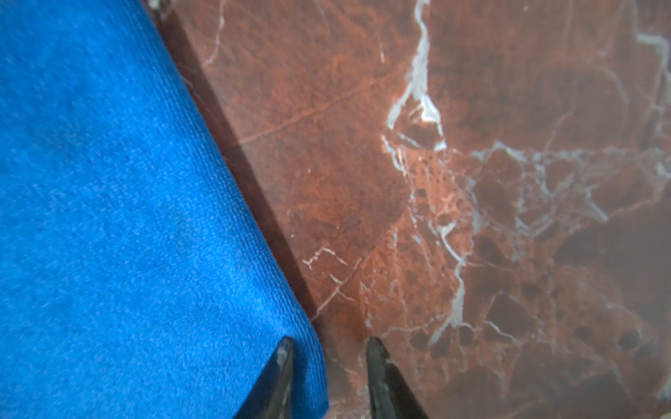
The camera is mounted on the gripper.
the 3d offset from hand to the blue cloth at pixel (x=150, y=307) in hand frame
Left 2.5 in, up 0.7 in, forward 0.1 in.
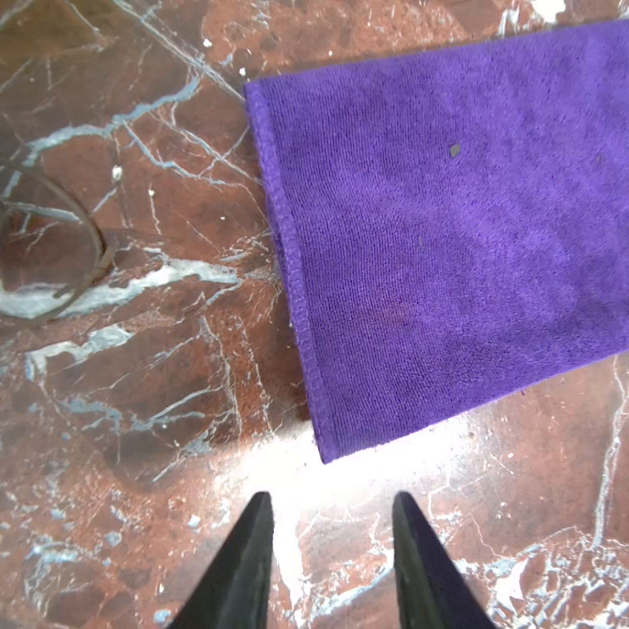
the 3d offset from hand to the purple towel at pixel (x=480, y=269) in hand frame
Right 2.6 in, up 1.3 in, forward 3.4 in.
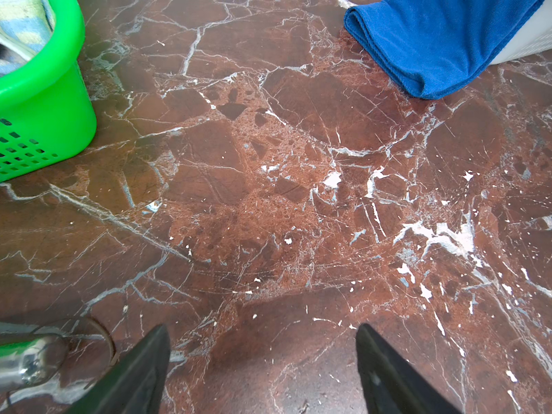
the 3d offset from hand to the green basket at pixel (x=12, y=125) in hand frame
Left 6.4 in, up 2.5 in, forward 3.9 in.
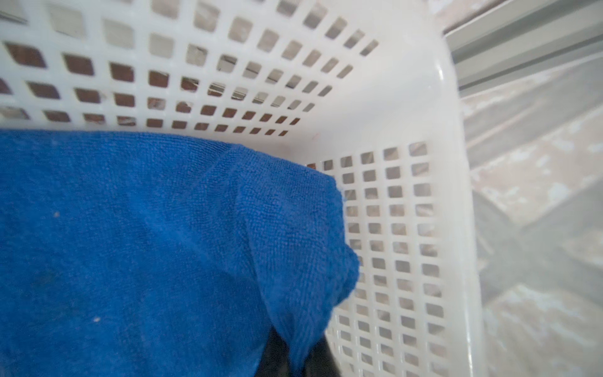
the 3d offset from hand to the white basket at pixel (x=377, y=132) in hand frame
Right 2.0 in, up 2.3 in, forward 2.4 in.
